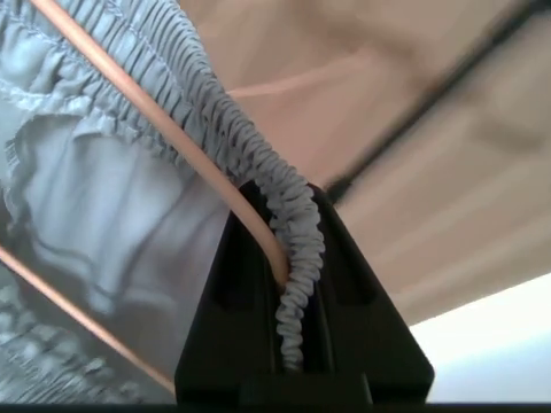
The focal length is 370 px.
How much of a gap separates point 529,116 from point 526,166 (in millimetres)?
155

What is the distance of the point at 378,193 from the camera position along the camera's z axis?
84.8 cm

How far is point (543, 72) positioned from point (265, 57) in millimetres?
442

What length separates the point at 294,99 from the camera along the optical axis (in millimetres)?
626

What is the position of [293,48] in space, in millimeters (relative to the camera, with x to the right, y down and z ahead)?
(26, -234, 550)

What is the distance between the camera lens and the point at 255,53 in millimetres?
557

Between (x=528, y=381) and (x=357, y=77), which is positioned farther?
(x=528, y=381)

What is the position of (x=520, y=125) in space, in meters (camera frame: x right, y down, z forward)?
(0.447, -0.148, 0.699)

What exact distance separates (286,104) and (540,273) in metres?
0.76

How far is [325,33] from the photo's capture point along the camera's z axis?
1.741ft

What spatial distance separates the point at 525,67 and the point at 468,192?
325mm

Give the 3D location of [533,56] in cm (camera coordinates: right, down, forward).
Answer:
(39.1, -22.8, 58.2)

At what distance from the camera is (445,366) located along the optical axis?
3.474ft

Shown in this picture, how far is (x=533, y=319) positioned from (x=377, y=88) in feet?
2.36

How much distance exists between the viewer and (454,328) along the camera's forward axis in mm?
1061

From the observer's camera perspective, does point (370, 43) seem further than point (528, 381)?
No

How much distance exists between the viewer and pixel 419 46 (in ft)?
1.82

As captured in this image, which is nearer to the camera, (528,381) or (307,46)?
(307,46)

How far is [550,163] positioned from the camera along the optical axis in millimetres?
781

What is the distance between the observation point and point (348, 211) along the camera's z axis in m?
0.90

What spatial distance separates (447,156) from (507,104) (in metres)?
0.14
